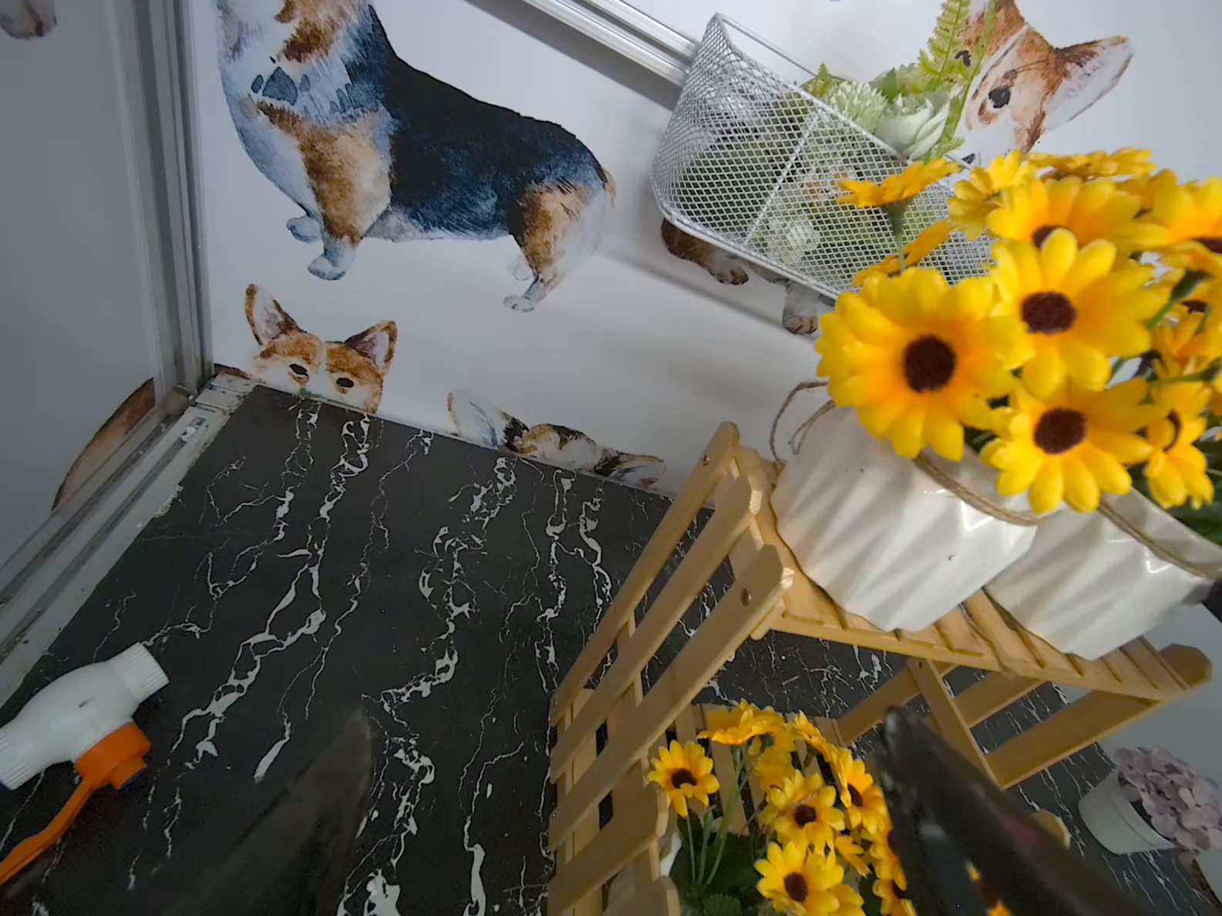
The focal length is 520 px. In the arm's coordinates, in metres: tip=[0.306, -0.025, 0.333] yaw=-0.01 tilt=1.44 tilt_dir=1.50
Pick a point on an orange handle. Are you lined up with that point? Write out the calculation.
Orange handle: pixel (48, 832)
Where the gripper would land, going straight down: below the image
Gap right in the image ≈ -0.185 m
Gap up in the image ≈ 0.058 m
Image right, in the arm's axes = (cos(yaw), sin(yaw)) = (cos(-0.01), sin(-0.01)) = (1.000, -0.010)
Image up, in the arm's axes = (-sin(yaw), cos(yaw)) = (0.010, 1.000)
Move = gap right × image right + gap up × image up = -0.185 × (1.000, -0.010) + 0.058 × (0.010, 1.000) = (-0.184, 0.060) m
Goal = tip + move = (0.306, -0.025) + (-0.184, 0.060) = (0.122, 0.035) m
Distance to move = √((-0.184)² + 0.060²) = 0.194 m
Lined up (within 0.02 m)? 0.194 ≥ 0.02, so no
